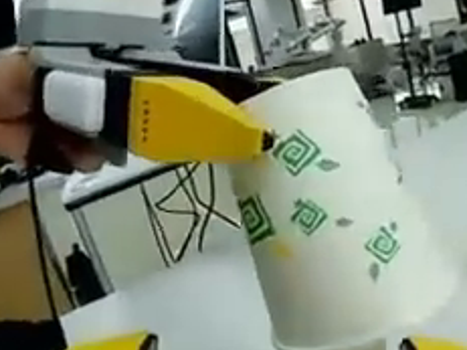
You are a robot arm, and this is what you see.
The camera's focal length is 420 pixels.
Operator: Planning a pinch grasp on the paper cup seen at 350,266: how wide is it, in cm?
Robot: 5.3 centimeters, roughly.
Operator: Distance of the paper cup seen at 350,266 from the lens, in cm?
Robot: Around 12.1 centimeters.
